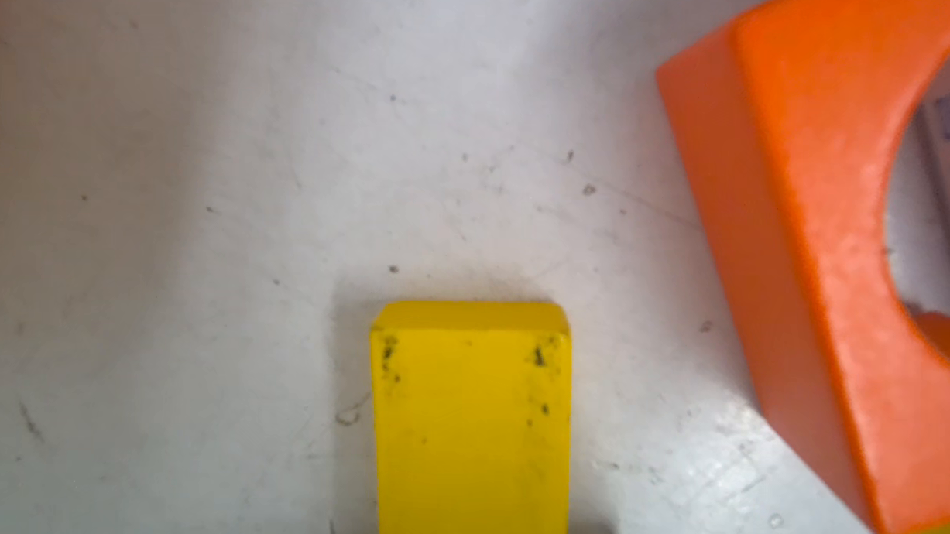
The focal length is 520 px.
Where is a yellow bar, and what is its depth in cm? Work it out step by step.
Location: (471, 367)
Edges: (378, 517), (566, 517)
Apparent size = 566 - 378 = 188 px
Physical size: about 2.8 cm
Distance = focal length * physical size / apparent size = 520 * 2.8 / 188 = 7.7 cm
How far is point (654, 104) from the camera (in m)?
0.077
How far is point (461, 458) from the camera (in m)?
0.077
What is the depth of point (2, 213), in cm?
8.8
